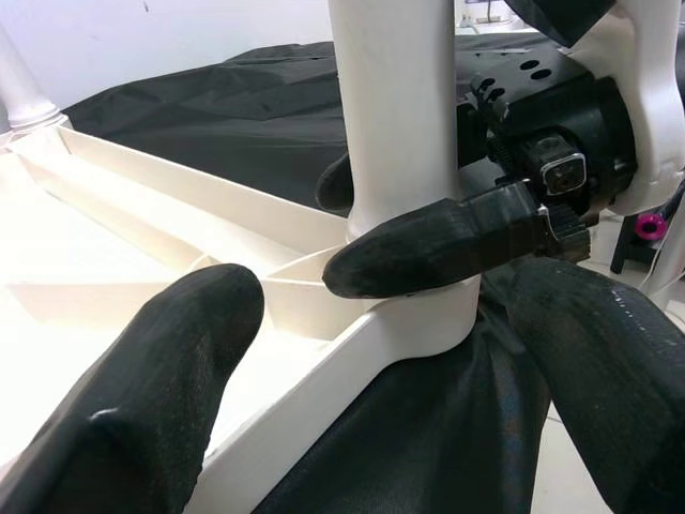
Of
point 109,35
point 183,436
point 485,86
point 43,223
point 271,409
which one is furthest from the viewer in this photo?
point 109,35

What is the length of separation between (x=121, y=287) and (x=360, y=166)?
13.1 cm

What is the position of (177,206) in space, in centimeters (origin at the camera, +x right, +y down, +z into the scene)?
(-11.0, -3.1, 28.1)

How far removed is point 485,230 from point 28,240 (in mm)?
287

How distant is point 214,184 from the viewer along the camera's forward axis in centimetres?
26.2

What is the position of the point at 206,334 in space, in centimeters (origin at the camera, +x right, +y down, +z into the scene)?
(-2.4, 1.4, 7.3)

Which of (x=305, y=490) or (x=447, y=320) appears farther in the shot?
(x=447, y=320)

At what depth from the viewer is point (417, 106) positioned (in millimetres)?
138

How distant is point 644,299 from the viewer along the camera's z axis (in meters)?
0.070

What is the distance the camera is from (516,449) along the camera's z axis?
16.8 centimetres

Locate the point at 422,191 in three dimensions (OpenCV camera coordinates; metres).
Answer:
(0.027, -0.022, 0.151)

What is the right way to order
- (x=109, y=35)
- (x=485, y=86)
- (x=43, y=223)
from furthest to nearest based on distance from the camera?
(x=109, y=35), (x=43, y=223), (x=485, y=86)

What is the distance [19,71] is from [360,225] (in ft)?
1.399

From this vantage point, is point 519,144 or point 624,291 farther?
point 519,144

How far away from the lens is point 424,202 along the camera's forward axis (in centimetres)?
15.3

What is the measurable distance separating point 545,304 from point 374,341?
3.48 inches

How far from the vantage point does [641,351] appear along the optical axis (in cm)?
6.1

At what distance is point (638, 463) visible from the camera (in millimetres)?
60

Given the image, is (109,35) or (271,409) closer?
(271,409)

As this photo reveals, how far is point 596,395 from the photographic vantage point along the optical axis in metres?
0.068

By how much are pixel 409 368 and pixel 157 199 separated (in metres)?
0.207

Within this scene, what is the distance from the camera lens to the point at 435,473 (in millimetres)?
147

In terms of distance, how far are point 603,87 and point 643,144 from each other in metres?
0.021
